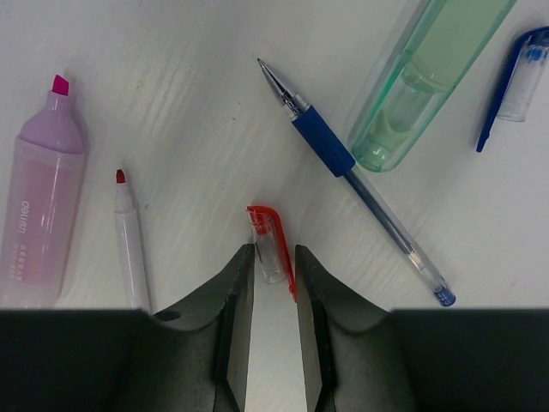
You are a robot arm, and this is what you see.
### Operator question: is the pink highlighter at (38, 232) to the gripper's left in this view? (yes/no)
Yes.

